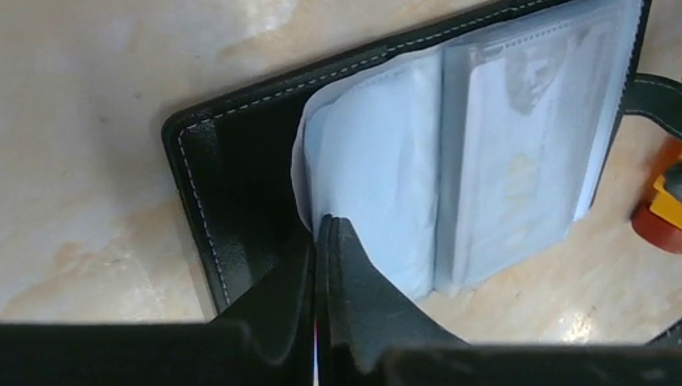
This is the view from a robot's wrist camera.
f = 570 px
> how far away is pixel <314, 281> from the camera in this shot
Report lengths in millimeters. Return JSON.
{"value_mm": 105}
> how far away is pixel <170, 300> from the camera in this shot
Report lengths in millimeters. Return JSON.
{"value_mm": 150}
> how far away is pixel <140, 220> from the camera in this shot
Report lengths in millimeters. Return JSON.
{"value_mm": 132}
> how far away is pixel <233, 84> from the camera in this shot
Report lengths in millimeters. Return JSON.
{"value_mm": 125}
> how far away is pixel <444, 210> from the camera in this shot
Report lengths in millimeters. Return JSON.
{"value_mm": 178}
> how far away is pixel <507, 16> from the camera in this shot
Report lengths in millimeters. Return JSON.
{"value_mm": 157}
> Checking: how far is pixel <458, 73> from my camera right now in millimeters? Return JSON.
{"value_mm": 150}
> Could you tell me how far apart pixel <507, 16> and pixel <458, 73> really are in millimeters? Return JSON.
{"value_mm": 24}
